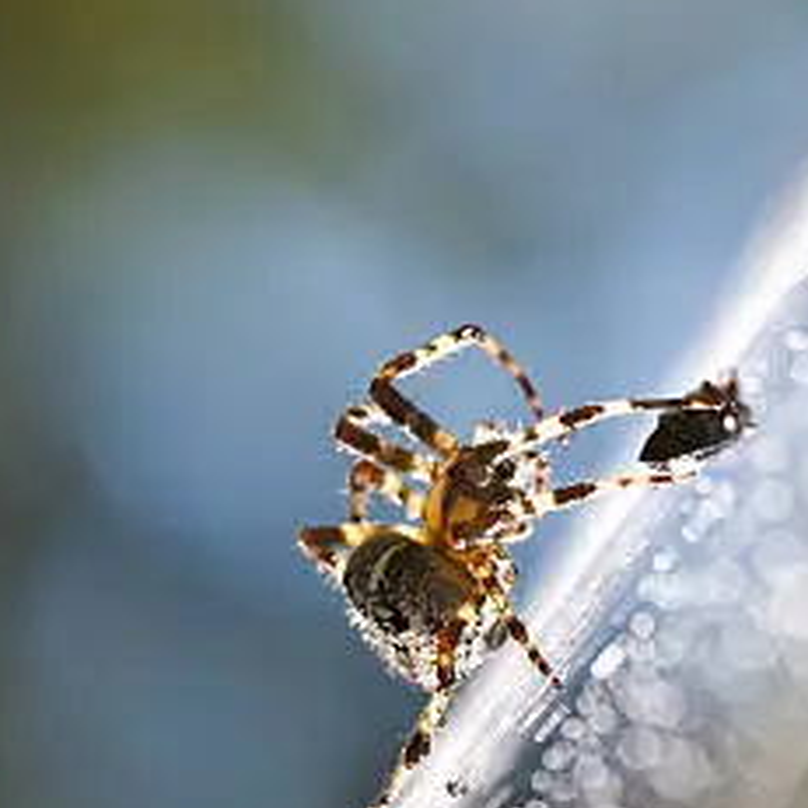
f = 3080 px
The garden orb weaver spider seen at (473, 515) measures 13 millimeters across.
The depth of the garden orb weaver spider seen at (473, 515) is 109 millimeters.
